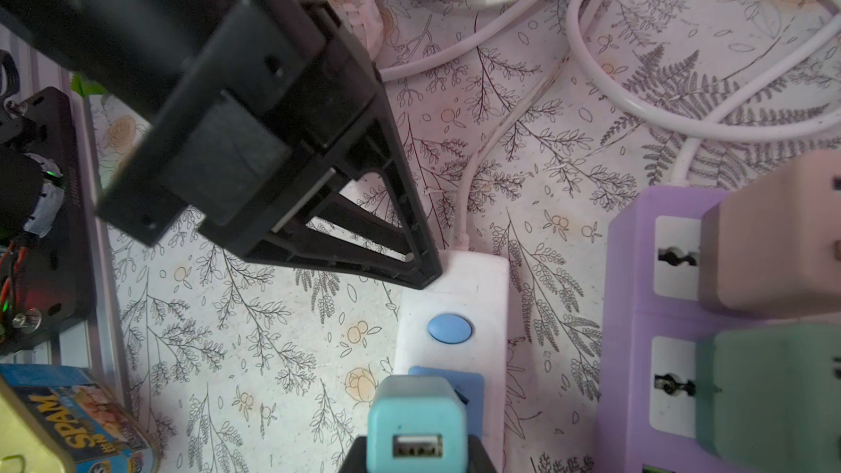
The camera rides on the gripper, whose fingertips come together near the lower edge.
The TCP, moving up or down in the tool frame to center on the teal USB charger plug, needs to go 0.7 inches up.
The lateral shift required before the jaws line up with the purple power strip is 3.4 inches to the right.
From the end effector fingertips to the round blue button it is 2.3 inches.
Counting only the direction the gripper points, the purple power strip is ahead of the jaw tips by 1.3 inches.
